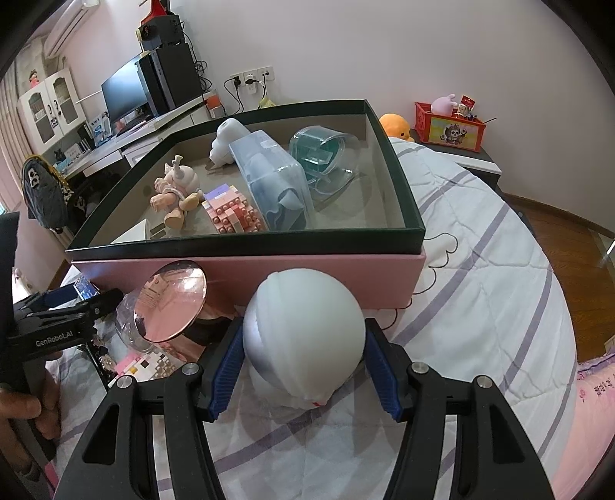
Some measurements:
Please verify whether the lens is less than 8 inches from the spot at pixel (341, 246).
A. No
B. Yes
B
I want to know how far the spot at pixel (280, 398) is from the camera.
A. 4 inches
B. 2 inches
A
What distance separates the spot at pixel (120, 275) from the camera?
A. 5 inches
B. 4 inches
A
What's the camera's distance to the spot at pixel (294, 139)?
A. 14 inches
B. 6 inches
B
depth of the spot at pixel (320, 388)
A. 3 inches
B. 5 inches
A
Where along the depth axis is the spot at pixel (341, 130), counting from the camera?
A. 5 inches
B. 2 inches
C. 1 inch
D. 10 inches
D
Report the depth value at the spot at pixel (446, 312).
A. 5 inches
B. 1 inch
C. 3 inches
D. 2 inches
A
What is the Euclidean distance between the spot at pixel (120, 275) and the spot at pixel (280, 398)?
A. 2 inches
B. 9 inches
C. 6 inches
D. 3 inches
C
